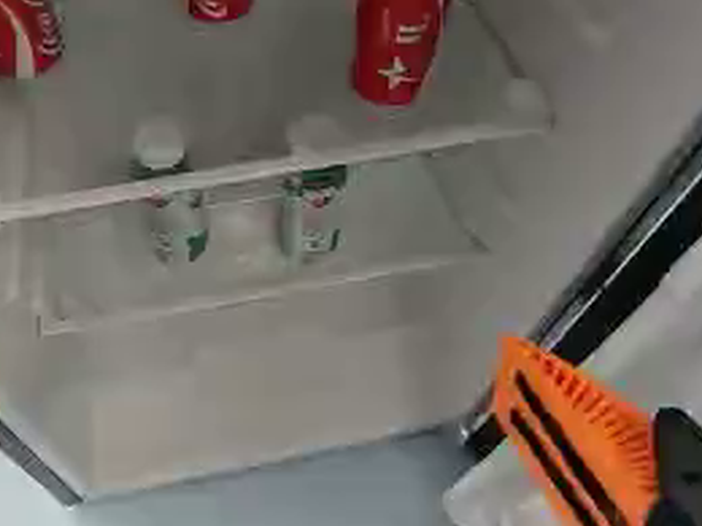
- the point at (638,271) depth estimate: 43.4 cm.
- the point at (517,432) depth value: 18.4 cm.
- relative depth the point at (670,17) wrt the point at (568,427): 19.5 cm.
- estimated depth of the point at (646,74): 37.8 cm.
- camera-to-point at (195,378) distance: 72.2 cm.
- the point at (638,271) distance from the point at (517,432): 28.5 cm.
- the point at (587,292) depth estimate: 49.2 cm.
